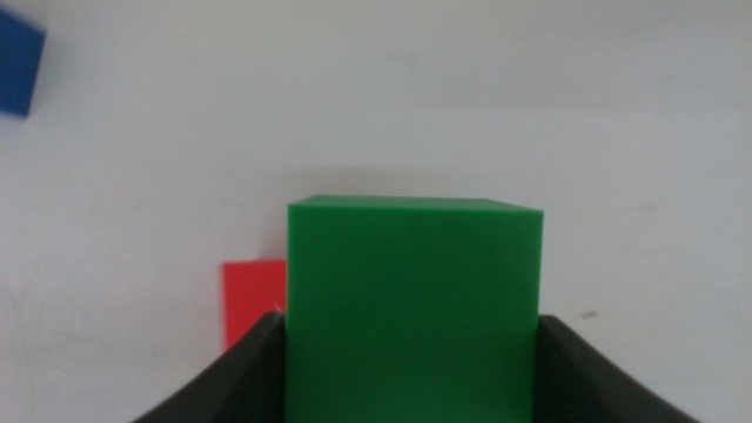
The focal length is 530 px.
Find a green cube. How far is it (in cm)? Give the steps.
Location: (414, 269)
Edges: (287, 308), (537, 313)
Size in pixels = √((537 − 287)² + (313 − 308)²) = 250 px
Real size ≈ 5.1 cm
Depth = focal length × real size / size in pixels = 530 × 5.1 / 250 = 10.8 cm
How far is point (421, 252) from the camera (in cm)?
10.9
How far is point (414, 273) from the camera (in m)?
0.108
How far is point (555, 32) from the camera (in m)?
0.277
